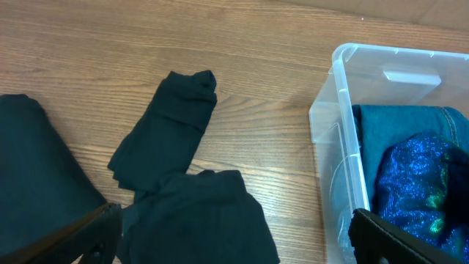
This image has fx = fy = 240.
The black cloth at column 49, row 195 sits 286 mm from the camera.
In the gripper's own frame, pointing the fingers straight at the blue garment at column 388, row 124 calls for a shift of 226 mm to the right and 70 mm down.
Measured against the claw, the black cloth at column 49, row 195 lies left.
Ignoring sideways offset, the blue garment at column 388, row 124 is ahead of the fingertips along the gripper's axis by 248 mm.
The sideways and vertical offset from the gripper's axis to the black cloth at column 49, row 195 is 225 mm to the left and 122 mm down.
